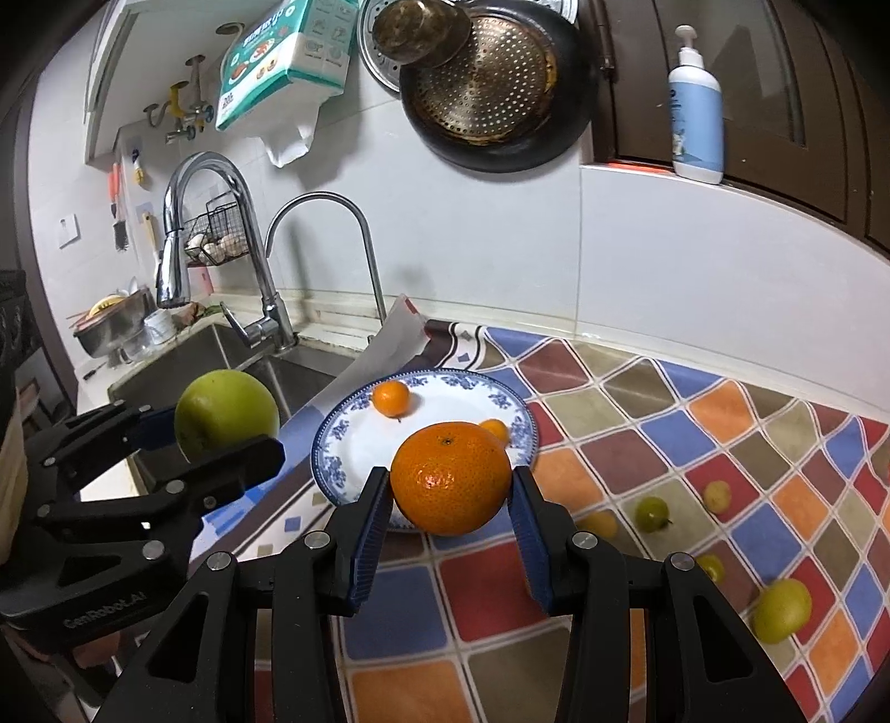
**Question:** With +z pointing forward from the camera, does the large yellow-green fruit at (223, 407) have the lesser z coordinate compared with the smaller orange at (390, 397)?
**Answer:** yes

**Question:** Considering only the smaller orange at (390, 397) and the large yellow-green fruit at (223, 407), is the large yellow-green fruit at (223, 407) in the background or the foreground?
**Answer:** the foreground

**Question:** If you packed items into a bag while scanning the picture left to right, would the smaller orange at (390, 397) go in after the large yellow-green fruit at (223, 407)?
**Answer:** yes

**Question:** Suppose the smaller orange at (390, 397) is moved to where the large yellow-green fruit at (223, 407) now sits. Which way does it go in the image, right or left?
**Answer:** left

